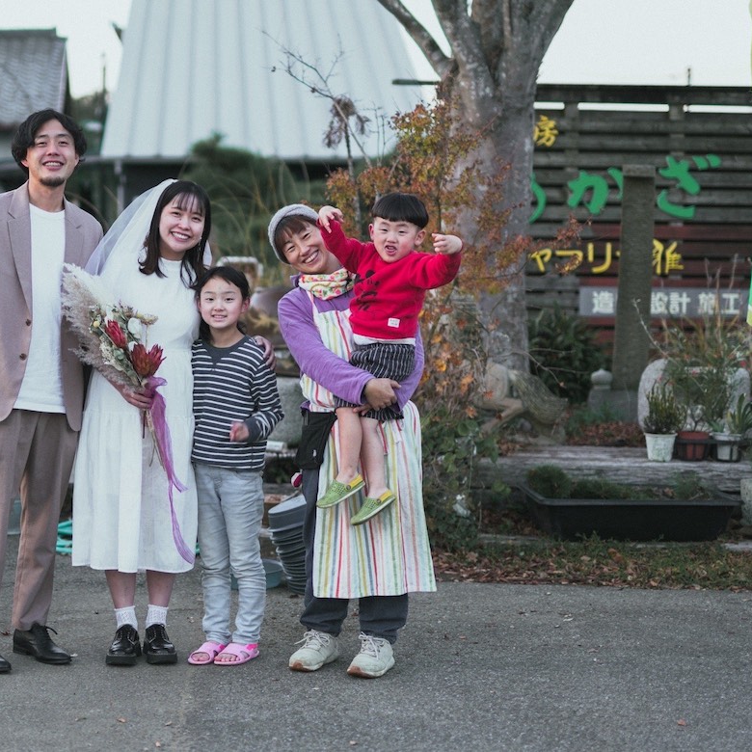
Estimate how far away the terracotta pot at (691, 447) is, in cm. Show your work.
Opposite edges: (675, 445), (709, 445)
Actual size ≈ 21.7 cm
Apparent size = 709 − 675 = 34 px
Focal length ≈ 1160 px
Depth = focal length × actual size ÷ apparent size = 1160 × 21.7 ÷ 34 = 740.4 cm
